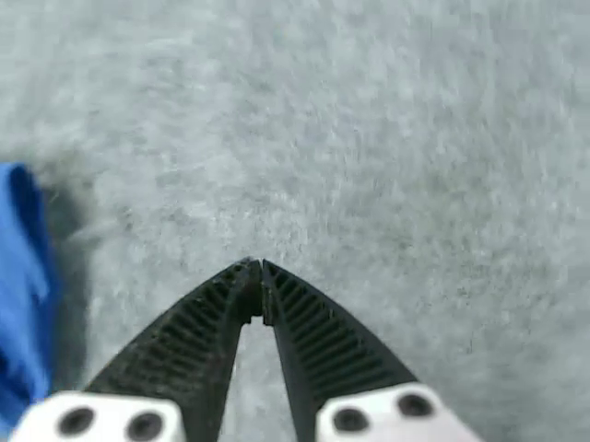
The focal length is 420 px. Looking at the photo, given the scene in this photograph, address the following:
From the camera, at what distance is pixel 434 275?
197 mm

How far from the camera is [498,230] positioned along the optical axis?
202 mm

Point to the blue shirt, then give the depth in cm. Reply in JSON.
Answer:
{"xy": [21, 277], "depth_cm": 17.4}

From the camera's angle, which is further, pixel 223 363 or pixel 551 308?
pixel 551 308

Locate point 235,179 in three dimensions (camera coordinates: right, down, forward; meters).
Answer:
(-0.024, -0.016, 0.187)

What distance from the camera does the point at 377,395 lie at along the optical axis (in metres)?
0.079

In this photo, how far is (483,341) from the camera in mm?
198

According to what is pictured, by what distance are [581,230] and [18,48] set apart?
10.85 inches

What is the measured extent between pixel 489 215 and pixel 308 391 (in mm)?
154

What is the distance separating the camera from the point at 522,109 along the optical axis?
209 mm

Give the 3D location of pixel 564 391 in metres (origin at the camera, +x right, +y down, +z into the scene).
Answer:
(0.133, 0.086, 0.202)

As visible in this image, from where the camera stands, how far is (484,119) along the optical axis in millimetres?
206

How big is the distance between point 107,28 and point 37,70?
0.035m

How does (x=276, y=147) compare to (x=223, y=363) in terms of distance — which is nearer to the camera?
(x=223, y=363)

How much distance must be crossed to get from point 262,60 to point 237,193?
0.203 feet

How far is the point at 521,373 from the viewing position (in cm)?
20.0

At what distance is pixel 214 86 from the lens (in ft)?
0.615
